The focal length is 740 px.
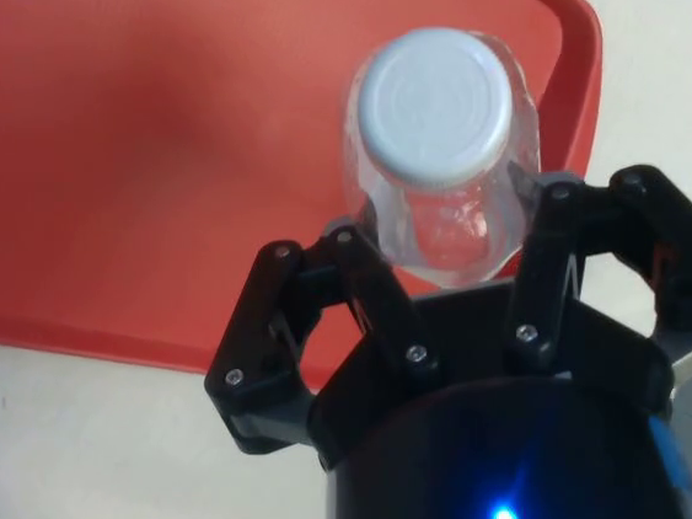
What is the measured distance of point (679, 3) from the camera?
1.612 ft

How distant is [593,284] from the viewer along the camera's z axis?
53.1cm

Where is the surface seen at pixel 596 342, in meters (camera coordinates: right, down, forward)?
(0.046, 0.015, 0.136)

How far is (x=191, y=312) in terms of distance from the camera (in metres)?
0.389

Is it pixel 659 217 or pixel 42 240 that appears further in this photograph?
pixel 42 240

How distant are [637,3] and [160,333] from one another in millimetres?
352

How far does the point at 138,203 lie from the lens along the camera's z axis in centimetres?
35.9

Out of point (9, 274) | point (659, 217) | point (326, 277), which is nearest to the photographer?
point (659, 217)

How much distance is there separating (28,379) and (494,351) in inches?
11.34

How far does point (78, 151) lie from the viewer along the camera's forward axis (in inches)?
13.39

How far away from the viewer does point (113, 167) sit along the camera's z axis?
1.146ft

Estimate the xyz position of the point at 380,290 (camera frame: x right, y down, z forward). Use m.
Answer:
(0.007, 0.007, 0.158)

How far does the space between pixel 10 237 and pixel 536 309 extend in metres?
0.273

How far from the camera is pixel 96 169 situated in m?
0.346

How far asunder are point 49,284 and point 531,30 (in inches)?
11.72

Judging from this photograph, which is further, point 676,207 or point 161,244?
point 161,244

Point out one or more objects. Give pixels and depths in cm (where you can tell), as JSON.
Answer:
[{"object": "tray", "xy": [139, 160], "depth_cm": 35.4}, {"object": "cap", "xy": [436, 103]}]

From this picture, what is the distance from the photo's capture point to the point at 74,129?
33.7cm
